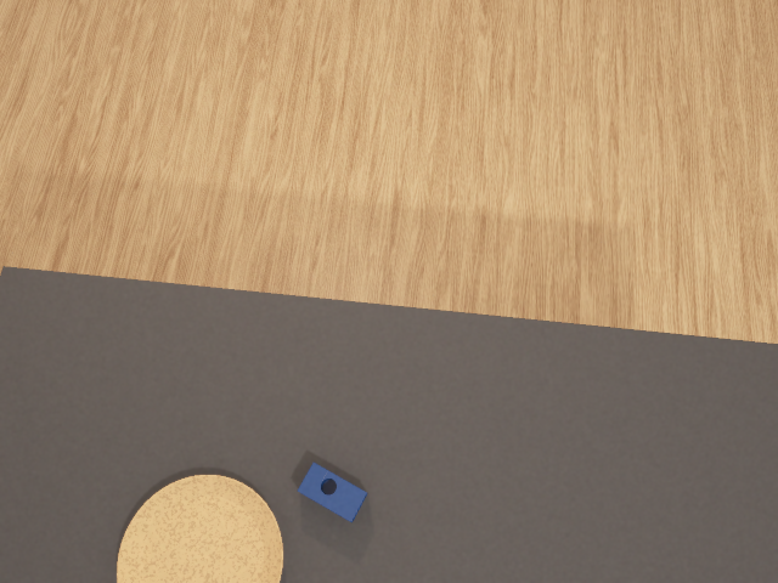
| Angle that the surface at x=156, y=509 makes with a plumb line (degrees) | 61° |
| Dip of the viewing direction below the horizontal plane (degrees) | 71° |
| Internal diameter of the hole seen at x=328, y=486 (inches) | 0.7 inches |
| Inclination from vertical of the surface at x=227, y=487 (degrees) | 59° |
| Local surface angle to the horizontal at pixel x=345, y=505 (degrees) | 0° |
